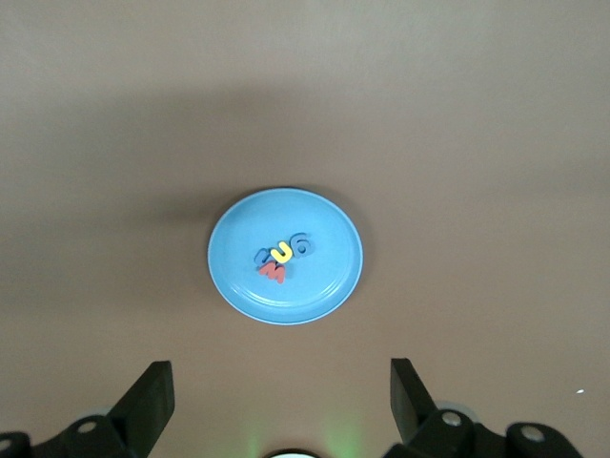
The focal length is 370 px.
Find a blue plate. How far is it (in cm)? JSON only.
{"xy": [322, 269], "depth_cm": 50.6}
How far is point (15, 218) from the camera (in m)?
0.47
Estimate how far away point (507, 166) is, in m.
0.46
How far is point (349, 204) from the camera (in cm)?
47.5
